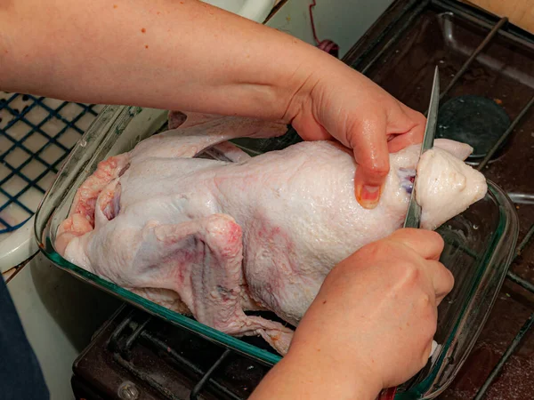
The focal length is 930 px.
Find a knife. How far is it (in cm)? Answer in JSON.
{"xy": [425, 146], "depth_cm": 68.5}
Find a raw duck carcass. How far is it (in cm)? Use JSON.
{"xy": [244, 219], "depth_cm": 71.4}
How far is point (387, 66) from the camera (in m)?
0.927
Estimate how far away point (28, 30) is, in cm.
64.6
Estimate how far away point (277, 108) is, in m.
0.744
